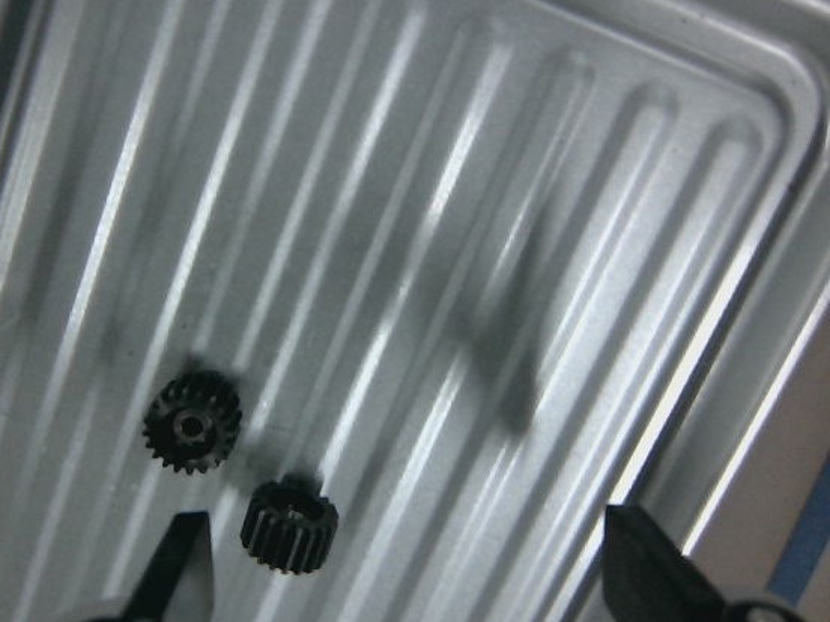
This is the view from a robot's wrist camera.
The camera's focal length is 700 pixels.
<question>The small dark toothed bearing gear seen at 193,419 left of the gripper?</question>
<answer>Yes.</answer>
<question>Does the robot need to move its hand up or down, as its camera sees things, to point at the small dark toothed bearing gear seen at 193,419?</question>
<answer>Up.</answer>
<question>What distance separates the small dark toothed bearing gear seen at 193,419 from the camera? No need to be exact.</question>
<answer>0.16 m.</answer>
